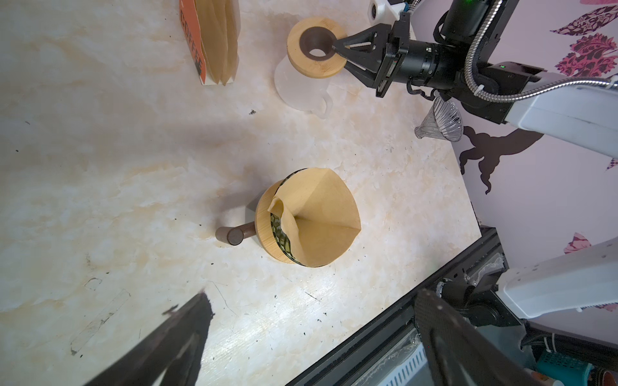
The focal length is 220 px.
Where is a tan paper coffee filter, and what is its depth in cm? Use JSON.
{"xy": [314, 204], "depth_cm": 26.8}
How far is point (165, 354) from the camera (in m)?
0.07
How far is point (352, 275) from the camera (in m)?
0.41
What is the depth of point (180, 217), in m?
0.31
